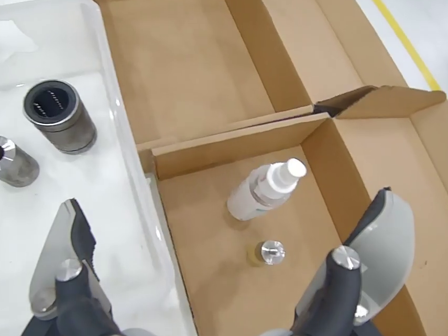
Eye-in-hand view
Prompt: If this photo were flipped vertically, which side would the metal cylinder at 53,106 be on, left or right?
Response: Left.

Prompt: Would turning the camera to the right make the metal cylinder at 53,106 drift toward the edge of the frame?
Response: Yes.

